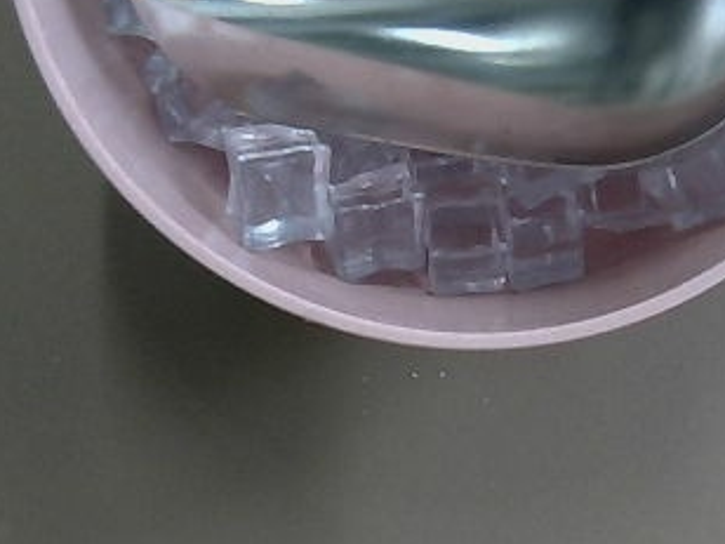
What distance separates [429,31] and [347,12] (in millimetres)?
18

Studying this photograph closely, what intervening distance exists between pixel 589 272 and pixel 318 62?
0.087 meters

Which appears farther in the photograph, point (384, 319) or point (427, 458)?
point (427, 458)

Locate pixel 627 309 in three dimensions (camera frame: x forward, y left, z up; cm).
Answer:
(22.8, -5.6, -0.8)

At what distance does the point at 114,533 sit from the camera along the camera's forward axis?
327 mm

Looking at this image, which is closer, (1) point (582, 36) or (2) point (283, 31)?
(1) point (582, 36)

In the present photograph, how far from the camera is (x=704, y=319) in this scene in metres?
0.321

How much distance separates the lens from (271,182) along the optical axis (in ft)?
0.878

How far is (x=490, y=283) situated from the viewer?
0.919ft

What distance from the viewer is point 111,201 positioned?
33.7cm

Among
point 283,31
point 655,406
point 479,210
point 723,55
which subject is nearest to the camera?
point 723,55

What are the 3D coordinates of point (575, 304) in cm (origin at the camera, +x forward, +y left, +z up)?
(24.9, -4.9, -0.7)

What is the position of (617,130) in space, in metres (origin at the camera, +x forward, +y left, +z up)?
(0.236, -0.056, 0.031)

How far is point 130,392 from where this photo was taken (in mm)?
331

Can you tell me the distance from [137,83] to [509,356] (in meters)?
0.130

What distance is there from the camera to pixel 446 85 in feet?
0.791

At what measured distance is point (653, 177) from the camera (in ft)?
0.858

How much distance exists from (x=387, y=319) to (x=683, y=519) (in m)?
0.137

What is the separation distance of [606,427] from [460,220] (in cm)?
8.8

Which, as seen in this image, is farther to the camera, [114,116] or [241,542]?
[241,542]

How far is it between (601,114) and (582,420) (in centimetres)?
11.8

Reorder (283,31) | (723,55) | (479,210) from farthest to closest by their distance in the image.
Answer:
(479,210) → (283,31) → (723,55)

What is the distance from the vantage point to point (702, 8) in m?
0.220
